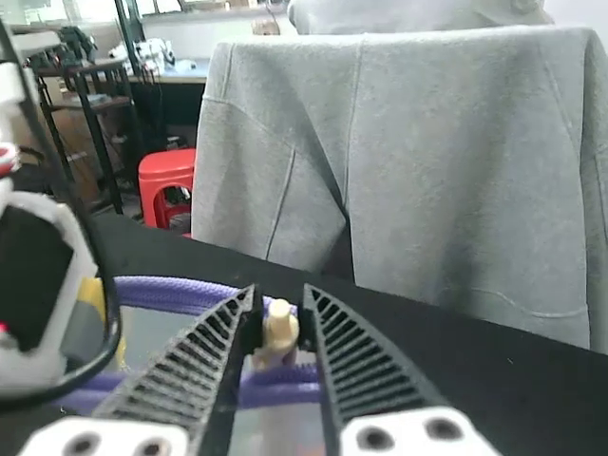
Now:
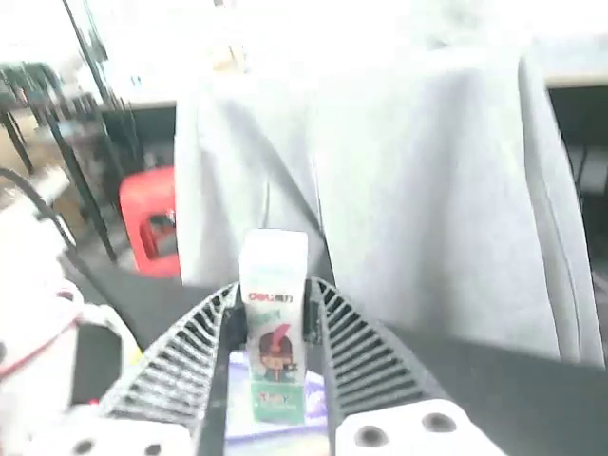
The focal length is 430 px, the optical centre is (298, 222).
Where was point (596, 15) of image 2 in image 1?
out of view
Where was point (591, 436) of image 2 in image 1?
out of view
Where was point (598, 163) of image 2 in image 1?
out of view
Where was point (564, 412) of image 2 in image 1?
out of view
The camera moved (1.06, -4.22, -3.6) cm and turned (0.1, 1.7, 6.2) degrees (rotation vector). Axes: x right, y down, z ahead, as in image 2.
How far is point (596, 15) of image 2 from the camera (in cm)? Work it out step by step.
Match in image 1: out of view, so can't triangulate
Estimated depth ≈ 113.0 cm
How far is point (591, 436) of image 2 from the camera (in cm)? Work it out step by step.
Match in image 1: out of view, so can't triangulate
Estimated depth ≈ 32.6 cm
